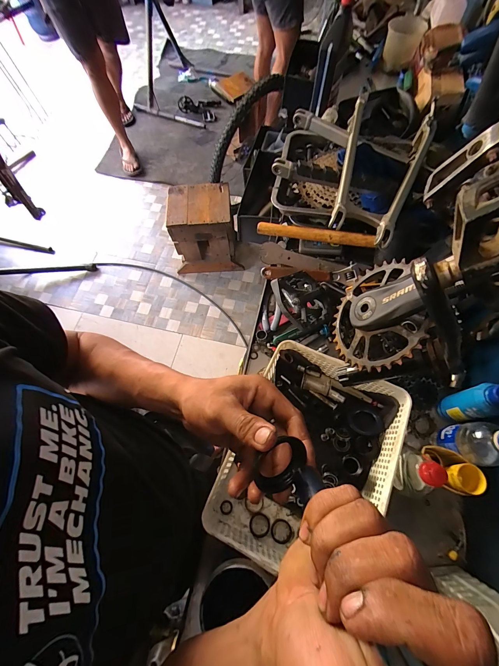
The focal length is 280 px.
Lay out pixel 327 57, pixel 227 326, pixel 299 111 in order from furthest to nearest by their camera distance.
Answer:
pixel 227 326, pixel 327 57, pixel 299 111

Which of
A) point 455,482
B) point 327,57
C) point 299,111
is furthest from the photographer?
point 327,57

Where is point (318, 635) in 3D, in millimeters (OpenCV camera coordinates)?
(32, 140, 131)

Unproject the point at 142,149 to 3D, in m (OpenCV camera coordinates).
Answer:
(-0.793, -1.360, 2.101)

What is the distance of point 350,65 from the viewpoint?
905mm

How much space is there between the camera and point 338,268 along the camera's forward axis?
0.628 meters

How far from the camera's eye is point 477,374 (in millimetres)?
514

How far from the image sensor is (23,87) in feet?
6.262

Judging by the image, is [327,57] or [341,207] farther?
[327,57]

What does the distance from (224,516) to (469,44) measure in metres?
0.880

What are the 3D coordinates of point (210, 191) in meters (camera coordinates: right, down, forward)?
(-0.192, -0.694, 1.389)

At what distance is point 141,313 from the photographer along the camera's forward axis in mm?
1596

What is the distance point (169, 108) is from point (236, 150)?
786 mm

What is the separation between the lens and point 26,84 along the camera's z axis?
74.20 inches

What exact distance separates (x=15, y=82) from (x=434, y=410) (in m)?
2.925

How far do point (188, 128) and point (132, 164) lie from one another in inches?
21.24

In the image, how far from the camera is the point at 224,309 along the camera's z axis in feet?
5.196

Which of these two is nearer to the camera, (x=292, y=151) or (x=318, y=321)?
(x=318, y=321)

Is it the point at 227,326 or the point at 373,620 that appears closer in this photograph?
the point at 373,620

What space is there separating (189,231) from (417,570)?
1.414m

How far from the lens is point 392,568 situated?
12.7 cm

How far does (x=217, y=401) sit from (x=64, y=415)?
12.7cm

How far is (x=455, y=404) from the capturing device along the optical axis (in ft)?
1.577
